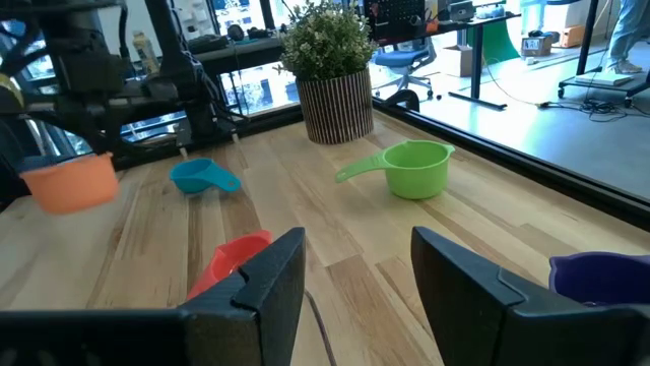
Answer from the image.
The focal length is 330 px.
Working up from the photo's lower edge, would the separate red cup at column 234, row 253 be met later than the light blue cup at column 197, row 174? no
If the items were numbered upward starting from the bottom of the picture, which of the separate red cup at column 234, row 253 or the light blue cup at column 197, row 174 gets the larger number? the light blue cup
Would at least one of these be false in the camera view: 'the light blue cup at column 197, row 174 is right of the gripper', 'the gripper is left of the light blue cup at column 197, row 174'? yes
